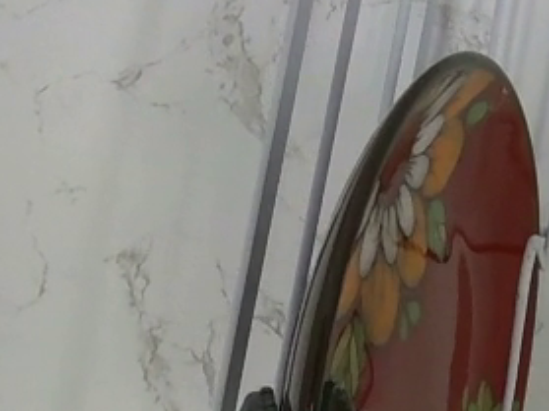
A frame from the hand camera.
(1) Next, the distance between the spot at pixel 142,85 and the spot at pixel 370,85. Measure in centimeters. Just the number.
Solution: 9
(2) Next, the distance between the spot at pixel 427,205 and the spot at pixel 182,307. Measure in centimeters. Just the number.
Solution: 14
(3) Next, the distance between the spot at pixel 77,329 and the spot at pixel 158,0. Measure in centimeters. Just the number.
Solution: 13
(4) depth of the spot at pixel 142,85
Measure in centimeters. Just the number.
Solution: 31
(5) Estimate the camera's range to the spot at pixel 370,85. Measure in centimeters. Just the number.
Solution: 29
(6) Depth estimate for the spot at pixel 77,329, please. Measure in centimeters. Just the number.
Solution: 30
